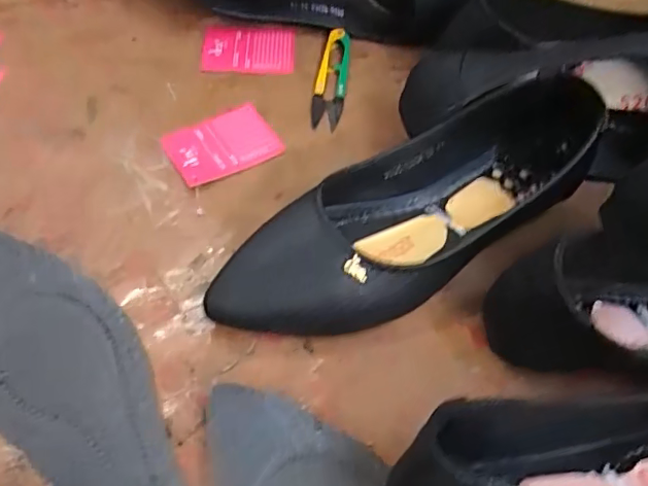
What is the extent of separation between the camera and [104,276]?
13.85 inches

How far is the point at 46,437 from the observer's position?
11.48 inches

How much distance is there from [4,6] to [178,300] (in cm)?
33.1

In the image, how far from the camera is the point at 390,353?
33.0 centimetres

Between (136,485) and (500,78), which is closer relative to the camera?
(136,485)

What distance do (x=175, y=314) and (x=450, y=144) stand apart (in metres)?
0.20

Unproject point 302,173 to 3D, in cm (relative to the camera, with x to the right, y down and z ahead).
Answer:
(-1.5, -4.8, 40.2)

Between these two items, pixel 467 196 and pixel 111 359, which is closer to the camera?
pixel 111 359

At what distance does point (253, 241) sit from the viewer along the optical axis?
331mm

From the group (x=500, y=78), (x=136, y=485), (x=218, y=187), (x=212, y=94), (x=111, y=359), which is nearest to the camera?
(x=136, y=485)

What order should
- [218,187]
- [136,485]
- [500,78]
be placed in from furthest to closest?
[218,187] → [500,78] → [136,485]

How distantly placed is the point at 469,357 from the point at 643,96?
0.23 metres

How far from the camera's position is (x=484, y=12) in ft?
1.39

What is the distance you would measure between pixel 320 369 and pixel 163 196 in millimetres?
158

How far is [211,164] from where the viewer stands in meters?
0.40

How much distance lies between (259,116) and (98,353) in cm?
20.2

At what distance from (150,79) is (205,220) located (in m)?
0.14

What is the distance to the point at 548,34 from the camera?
1.432 ft

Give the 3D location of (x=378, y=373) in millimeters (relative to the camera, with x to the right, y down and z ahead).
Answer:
(31, 74, 326)

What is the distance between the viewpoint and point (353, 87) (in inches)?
17.59

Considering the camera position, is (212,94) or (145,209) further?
(212,94)

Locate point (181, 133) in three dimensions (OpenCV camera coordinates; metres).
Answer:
(-0.101, -0.078, 0.411)

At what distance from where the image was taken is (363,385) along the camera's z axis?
323 mm
